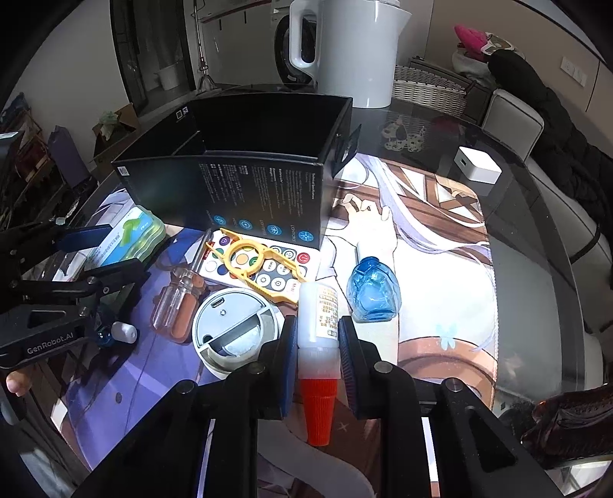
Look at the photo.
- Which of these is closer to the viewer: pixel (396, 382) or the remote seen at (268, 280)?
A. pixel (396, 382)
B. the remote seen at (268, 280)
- A
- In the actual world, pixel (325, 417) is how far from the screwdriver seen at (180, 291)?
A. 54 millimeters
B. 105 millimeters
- B
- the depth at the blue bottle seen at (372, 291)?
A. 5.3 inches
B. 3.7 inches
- A
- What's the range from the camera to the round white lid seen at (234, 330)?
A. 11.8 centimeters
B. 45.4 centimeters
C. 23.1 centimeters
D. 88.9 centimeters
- A
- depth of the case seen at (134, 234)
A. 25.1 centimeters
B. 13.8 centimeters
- B
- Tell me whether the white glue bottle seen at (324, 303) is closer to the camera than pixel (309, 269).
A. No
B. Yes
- B
